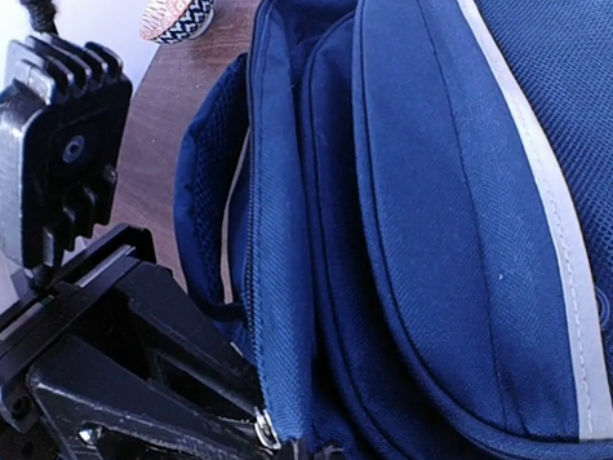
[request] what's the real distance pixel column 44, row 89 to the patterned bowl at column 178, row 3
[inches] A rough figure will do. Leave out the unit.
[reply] 19
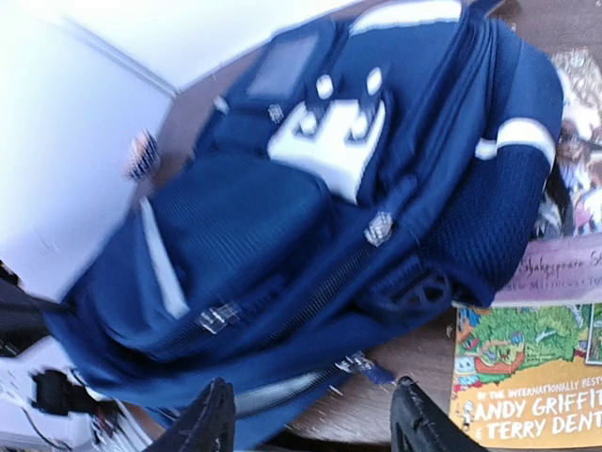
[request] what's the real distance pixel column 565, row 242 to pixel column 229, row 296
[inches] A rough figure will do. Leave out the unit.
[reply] 7
